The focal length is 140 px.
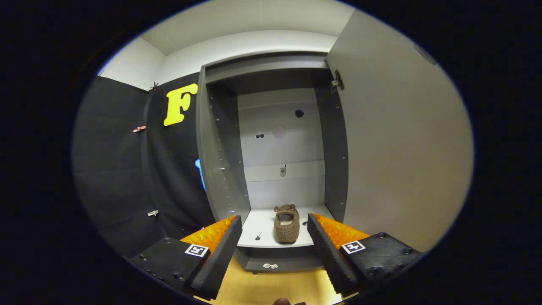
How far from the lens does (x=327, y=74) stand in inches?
12.10

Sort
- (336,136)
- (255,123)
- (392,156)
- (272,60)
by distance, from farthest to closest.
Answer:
(255,123)
(336,136)
(272,60)
(392,156)

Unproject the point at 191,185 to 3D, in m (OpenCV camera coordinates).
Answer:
(-0.455, 0.172, 0.654)

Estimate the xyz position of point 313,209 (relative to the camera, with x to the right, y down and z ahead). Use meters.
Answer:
(0.167, 0.255, 0.548)

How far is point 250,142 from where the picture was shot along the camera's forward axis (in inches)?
22.67

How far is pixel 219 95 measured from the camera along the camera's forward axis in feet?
1.20

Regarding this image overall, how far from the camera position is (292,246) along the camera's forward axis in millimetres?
323

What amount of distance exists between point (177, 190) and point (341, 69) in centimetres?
93.9

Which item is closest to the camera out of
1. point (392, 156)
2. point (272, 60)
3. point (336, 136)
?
point (392, 156)

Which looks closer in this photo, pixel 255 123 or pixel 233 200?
pixel 233 200

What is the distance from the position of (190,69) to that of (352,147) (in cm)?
110.9

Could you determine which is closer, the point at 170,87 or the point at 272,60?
the point at 272,60

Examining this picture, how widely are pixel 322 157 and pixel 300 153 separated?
0.10 m

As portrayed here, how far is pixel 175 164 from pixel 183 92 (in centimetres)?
49.2

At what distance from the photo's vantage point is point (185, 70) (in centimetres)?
64.4

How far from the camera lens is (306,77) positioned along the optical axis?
34.4 centimetres

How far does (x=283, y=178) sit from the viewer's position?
0.59 m

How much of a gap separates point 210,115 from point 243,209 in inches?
16.14

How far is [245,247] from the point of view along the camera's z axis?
0.44 meters

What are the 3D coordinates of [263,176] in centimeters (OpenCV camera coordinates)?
(-4.9, 9.3, 59.1)

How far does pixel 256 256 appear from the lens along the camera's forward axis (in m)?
0.44

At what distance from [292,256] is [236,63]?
2.558 feet

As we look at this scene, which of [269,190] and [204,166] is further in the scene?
[269,190]
